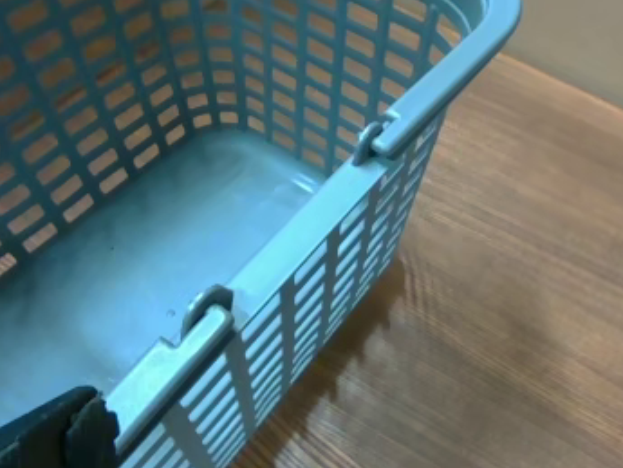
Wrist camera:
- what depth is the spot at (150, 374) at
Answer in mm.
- Close to 189 mm.
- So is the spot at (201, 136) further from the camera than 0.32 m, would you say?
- yes
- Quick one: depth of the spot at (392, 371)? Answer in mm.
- Close to 476 mm.
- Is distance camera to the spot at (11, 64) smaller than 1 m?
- yes
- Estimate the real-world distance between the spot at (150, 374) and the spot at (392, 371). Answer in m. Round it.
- Looks like 0.32 m.
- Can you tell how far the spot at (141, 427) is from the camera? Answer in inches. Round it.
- Close to 7 in.
